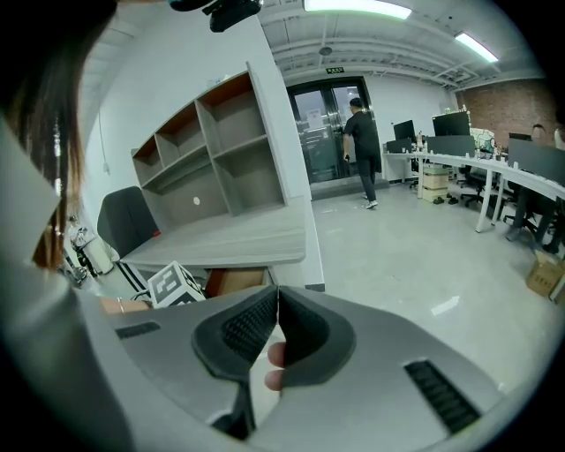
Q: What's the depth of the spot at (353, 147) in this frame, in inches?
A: 104.3 inches.
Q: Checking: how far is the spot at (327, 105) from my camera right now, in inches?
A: 91.9 inches.
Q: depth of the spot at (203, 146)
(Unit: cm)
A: 47.1 centimetres.
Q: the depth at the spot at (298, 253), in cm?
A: 23.5 centimetres.
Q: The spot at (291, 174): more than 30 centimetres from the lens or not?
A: Yep.
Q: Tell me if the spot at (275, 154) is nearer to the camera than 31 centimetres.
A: Nope.
